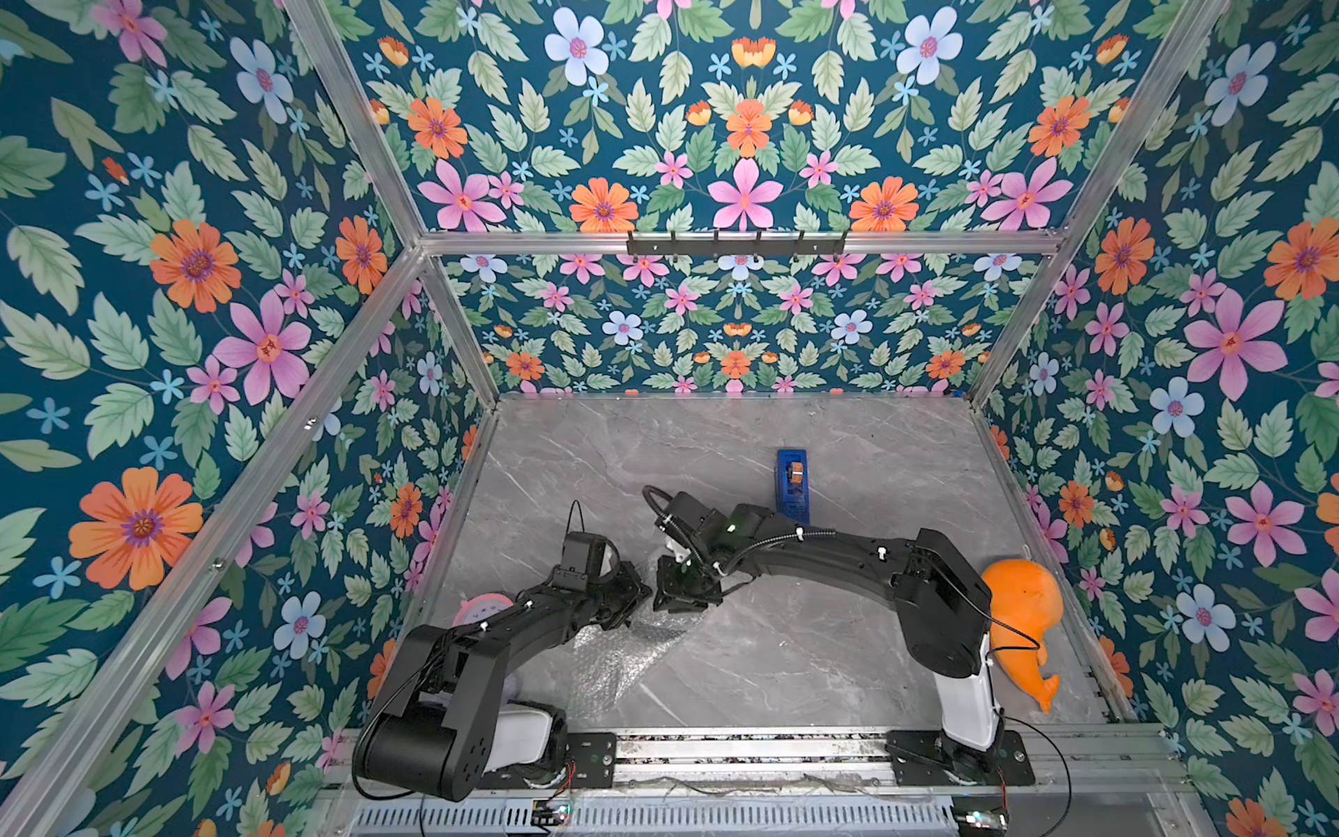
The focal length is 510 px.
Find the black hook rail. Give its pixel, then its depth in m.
(716, 246), 0.936 m
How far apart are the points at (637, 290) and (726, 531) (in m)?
0.609
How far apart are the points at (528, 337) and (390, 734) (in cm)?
86.6
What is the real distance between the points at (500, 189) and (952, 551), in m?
0.896
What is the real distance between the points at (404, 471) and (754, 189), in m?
0.815
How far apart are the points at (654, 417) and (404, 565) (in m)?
0.575
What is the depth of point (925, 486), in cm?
107.4
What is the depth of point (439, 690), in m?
0.480
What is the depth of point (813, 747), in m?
0.771
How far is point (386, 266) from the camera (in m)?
0.890
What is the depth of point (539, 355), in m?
1.176
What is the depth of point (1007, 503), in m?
1.043
